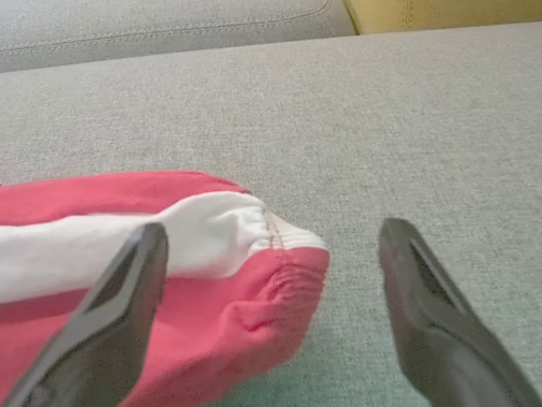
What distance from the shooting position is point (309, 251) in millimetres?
141

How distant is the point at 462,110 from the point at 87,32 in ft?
1.45

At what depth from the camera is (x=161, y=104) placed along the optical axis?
0.31 meters

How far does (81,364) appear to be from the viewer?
7.4 cm

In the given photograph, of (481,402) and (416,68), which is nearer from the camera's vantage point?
(481,402)

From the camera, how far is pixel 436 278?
0.301 feet

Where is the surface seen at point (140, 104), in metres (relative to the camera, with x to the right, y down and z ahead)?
(-0.078, -0.059, 0.312)

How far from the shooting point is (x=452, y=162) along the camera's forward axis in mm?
242

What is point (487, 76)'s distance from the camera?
31.3 centimetres

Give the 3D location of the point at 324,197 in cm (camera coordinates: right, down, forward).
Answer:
(2.3, -0.3, 22.8)

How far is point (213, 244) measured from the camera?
14.2 centimetres

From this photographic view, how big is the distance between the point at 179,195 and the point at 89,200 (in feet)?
0.08

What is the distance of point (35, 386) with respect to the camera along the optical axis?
70mm

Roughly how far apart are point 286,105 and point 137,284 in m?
0.22

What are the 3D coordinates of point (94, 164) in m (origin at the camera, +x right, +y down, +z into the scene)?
(-0.086, -0.019, 0.258)

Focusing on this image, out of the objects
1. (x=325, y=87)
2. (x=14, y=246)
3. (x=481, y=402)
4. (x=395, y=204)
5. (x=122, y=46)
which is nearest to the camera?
(x=481, y=402)

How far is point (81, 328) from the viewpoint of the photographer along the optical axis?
79 mm

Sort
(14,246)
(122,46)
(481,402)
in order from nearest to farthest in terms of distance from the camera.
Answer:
(481,402), (14,246), (122,46)

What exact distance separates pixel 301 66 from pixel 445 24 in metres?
0.25

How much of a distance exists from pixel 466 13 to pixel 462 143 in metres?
0.32

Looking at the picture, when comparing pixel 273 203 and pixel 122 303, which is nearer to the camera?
pixel 122 303

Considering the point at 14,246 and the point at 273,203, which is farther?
the point at 273,203

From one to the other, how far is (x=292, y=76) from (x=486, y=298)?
197mm
